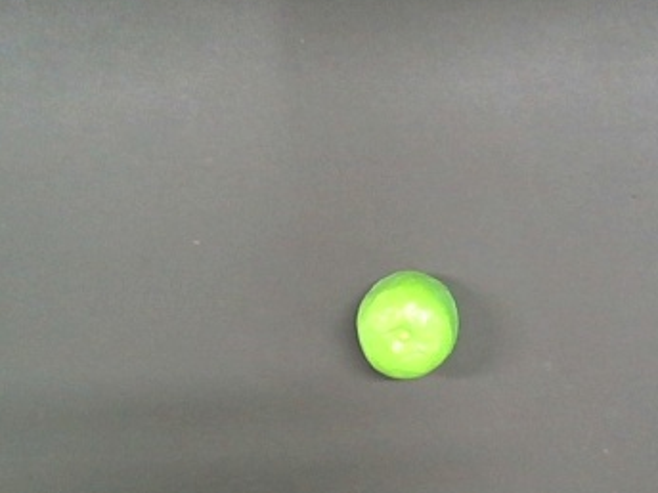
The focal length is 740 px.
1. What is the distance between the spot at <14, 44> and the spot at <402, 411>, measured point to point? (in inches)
16.2 inches.
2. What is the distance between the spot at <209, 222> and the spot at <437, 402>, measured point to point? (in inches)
9.0 inches.
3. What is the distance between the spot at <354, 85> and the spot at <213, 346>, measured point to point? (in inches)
9.3 inches.
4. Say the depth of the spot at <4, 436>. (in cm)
64.8 centimeters.
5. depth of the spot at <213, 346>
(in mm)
611 millimeters.
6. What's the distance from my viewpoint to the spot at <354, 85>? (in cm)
57.2 centimeters.
